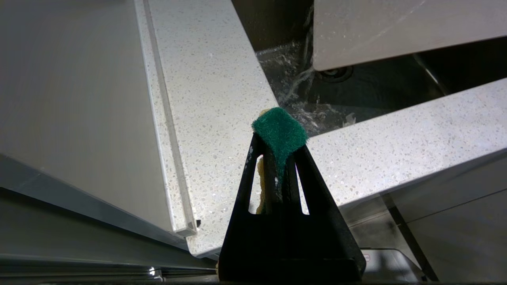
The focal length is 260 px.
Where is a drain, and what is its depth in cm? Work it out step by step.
Pixel: (335, 75)
Endpoints: (320, 78), (352, 72)
Span in the image = √((352 - 320)² + (78 - 72)²) = 33 px
Real span ≈ 9.1 cm
Depth = focal length × real span / span in the image = 260 × 9.1 / 33 = 71.7 cm
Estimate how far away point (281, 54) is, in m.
0.729
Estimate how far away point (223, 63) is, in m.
0.426
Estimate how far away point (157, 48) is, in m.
0.450
